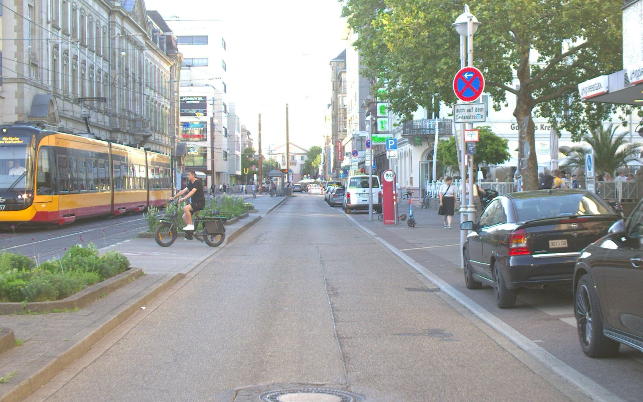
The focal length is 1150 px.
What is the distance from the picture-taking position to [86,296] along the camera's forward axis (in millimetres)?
13327

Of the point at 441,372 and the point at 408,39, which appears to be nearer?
the point at 441,372

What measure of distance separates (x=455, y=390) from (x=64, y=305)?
210 inches

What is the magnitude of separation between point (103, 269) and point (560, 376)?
26.9 ft

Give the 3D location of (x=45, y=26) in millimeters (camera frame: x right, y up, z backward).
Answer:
(-17307, 10676, -72364)

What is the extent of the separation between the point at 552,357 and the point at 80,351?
165 inches

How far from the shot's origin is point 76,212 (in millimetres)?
39203

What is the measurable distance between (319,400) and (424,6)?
30521 mm

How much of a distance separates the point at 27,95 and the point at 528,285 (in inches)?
2319

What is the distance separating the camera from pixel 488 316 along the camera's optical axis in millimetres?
13588

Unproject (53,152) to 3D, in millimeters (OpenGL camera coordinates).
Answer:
(-8702, 1427, -37508)

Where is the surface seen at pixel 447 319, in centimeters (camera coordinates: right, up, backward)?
(150, -142, -1343)

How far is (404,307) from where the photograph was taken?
1466cm

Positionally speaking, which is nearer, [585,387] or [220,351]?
[585,387]

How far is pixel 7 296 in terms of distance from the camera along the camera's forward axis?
12.5 metres

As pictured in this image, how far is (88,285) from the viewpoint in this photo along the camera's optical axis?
14.0 meters

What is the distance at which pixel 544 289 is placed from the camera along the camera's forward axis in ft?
44.8

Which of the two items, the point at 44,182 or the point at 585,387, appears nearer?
the point at 585,387

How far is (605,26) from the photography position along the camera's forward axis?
40.3 metres

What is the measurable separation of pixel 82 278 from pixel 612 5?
25.5 meters

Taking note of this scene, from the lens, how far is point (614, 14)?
38.1 m

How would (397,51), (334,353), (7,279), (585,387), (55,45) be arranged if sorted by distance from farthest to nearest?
1. (55,45)
2. (397,51)
3. (7,279)
4. (334,353)
5. (585,387)

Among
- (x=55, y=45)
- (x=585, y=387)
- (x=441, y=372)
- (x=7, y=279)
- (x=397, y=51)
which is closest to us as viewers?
(x=585, y=387)
